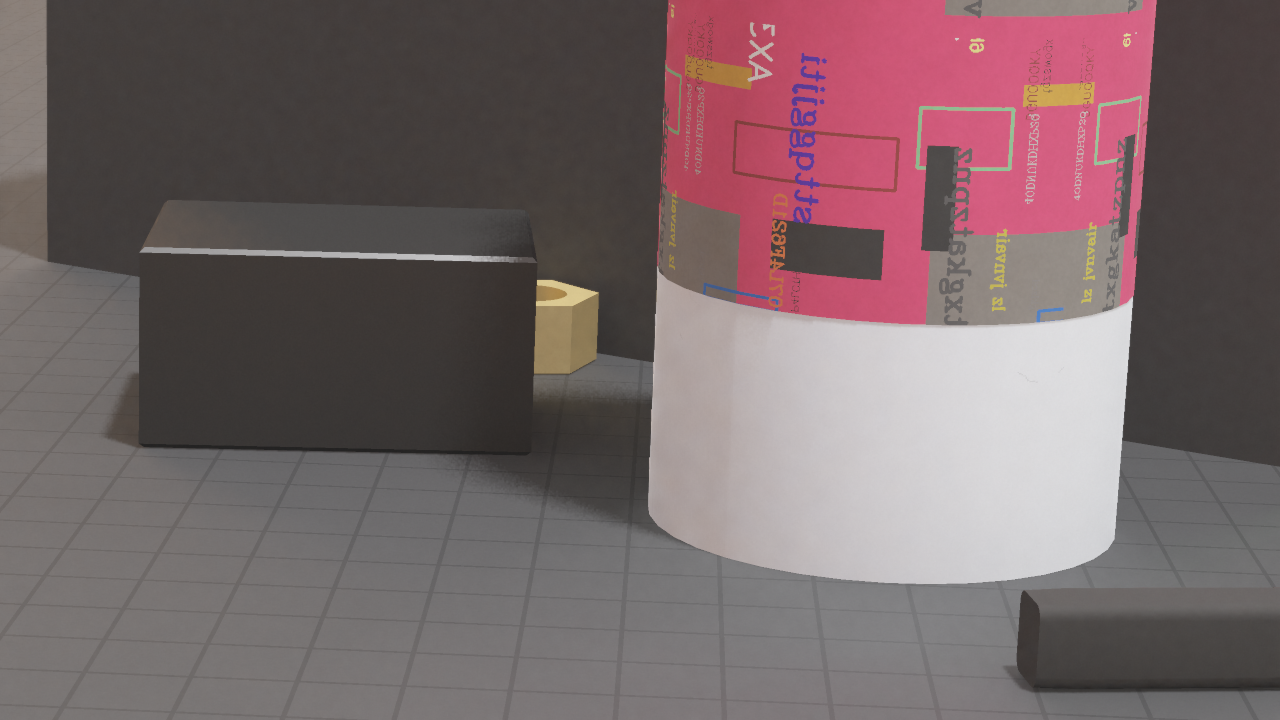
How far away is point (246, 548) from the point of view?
460 mm

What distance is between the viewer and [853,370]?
0.450m

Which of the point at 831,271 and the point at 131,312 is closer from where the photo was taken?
the point at 831,271

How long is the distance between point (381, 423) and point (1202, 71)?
156mm

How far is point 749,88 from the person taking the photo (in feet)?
1.474

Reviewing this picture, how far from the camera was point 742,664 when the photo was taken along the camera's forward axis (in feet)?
1.361

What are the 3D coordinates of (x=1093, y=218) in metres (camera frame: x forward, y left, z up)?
(0.455, -0.068, 0.021)

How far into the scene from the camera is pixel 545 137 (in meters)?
0.602

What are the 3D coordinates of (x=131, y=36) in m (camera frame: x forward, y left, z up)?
(0.651, 0.110, 0.070)

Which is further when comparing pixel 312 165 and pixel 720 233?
pixel 312 165

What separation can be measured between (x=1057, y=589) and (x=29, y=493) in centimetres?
17.2

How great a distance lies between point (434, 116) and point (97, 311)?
8.1cm

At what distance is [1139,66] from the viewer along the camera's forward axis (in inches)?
18.08

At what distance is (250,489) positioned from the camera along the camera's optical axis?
19.42 inches

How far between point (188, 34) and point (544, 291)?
4.12 inches

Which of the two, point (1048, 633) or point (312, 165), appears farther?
point (312, 165)

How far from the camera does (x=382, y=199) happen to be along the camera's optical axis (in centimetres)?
62.4
